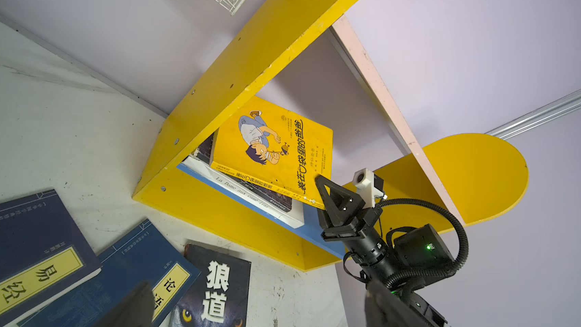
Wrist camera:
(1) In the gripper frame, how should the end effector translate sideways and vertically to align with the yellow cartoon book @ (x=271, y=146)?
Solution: To center the yellow cartoon book @ (x=271, y=146) on the tool axis, the gripper moves 2.0 cm to the right and 5.6 cm down.
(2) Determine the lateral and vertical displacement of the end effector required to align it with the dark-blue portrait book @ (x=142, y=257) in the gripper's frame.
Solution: It's 18.8 cm to the left and 20.1 cm down.
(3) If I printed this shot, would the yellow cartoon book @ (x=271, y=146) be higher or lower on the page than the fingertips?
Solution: The yellow cartoon book @ (x=271, y=146) is higher in the shot.
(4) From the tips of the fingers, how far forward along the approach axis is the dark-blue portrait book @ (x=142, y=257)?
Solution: 20.8 cm forward.
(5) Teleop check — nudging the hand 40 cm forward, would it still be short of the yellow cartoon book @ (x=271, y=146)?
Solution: No
